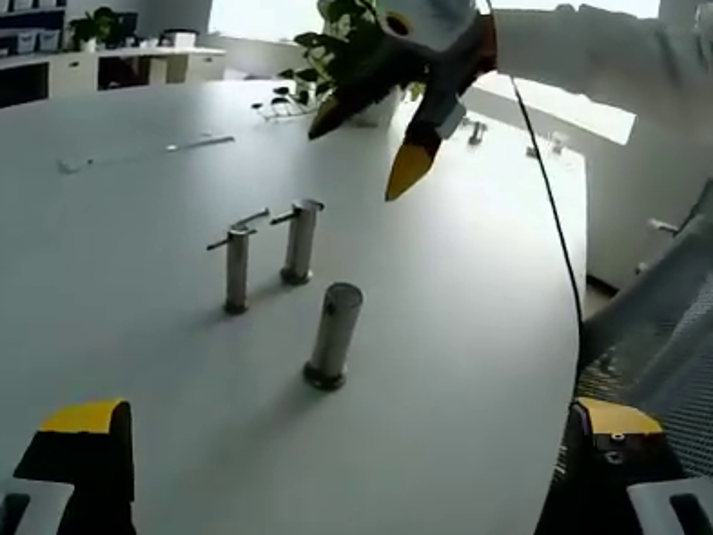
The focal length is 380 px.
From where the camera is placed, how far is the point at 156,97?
0.807 meters

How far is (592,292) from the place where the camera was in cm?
209.2

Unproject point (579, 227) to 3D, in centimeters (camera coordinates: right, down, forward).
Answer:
(39.8, -6.4, 60.1)

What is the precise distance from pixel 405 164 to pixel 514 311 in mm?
169

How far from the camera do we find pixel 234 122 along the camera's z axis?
69.4 centimetres

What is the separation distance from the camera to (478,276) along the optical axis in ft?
1.228

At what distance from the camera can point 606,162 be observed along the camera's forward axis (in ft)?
6.295

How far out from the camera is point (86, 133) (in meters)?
0.506

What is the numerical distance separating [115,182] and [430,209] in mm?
401

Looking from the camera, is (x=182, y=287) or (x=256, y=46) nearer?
(x=182, y=287)

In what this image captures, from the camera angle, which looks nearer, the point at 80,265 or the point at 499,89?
the point at 80,265

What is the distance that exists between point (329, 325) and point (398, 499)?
0.099m

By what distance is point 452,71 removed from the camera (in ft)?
0.908

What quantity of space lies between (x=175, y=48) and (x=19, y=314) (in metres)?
3.536

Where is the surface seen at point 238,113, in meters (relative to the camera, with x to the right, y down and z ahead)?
(-0.257, -0.335, 0.766)

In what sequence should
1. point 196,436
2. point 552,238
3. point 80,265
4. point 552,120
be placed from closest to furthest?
point 196,436, point 80,265, point 552,238, point 552,120

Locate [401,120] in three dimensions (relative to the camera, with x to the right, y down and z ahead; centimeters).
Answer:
(13.6, -42.7, 106.3)

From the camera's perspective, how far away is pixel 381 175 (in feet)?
1.914

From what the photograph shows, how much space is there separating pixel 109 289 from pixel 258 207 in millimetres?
196

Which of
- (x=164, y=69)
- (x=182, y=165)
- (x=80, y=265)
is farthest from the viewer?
(x=164, y=69)

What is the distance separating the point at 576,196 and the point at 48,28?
5.412 metres

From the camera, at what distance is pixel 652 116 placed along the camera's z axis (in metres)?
0.264

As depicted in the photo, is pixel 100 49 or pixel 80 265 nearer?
pixel 80 265
